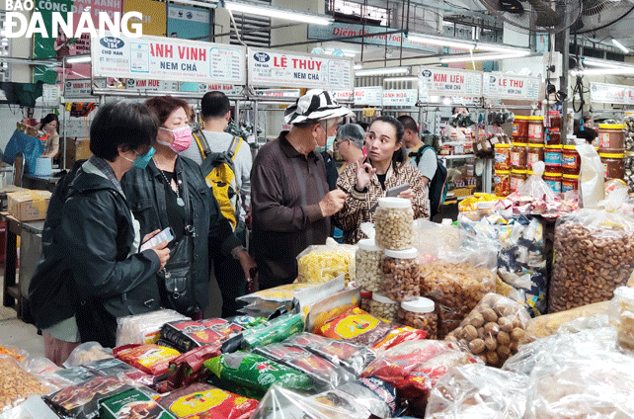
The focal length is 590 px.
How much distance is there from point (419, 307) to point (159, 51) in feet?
11.9

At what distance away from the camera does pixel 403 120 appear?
6274 millimetres

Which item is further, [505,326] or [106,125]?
[106,125]

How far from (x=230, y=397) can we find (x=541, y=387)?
68 cm

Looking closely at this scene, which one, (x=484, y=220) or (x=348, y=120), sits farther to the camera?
(x=348, y=120)

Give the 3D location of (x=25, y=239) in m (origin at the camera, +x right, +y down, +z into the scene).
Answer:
(-2.76, 0.28, 5.56)

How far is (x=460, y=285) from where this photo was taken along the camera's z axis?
200cm

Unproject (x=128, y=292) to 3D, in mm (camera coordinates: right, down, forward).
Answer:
(-794, 348, 2479)

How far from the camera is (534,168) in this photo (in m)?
3.98

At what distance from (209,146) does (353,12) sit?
1250 cm

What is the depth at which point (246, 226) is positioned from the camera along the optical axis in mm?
4880

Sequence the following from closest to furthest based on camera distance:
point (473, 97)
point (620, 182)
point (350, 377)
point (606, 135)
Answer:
point (350, 377) < point (620, 182) < point (606, 135) < point (473, 97)

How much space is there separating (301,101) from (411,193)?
76 cm

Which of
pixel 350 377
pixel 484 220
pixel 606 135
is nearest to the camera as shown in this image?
pixel 350 377

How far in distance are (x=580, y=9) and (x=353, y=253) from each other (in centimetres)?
180

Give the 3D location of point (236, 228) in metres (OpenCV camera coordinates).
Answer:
(-0.58, 0.14, 4.22)

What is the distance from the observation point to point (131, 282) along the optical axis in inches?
88.7

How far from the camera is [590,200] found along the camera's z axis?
9.55 ft

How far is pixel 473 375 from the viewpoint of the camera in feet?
4.53

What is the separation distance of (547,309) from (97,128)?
2004mm

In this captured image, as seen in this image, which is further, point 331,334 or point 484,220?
point 484,220

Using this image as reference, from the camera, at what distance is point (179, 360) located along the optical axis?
1.51 meters

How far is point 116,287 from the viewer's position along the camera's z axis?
7.22 ft
